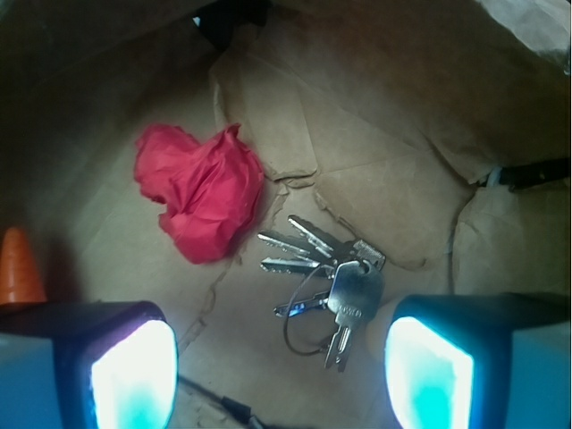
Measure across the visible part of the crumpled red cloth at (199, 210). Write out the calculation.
Physical size ~ 4.9 cm
Edges: (199, 141), (199, 264)
Apparent size = 264 - 141 = 123 px
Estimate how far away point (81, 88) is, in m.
0.121
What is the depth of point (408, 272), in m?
0.145
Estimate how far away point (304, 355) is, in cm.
13.5
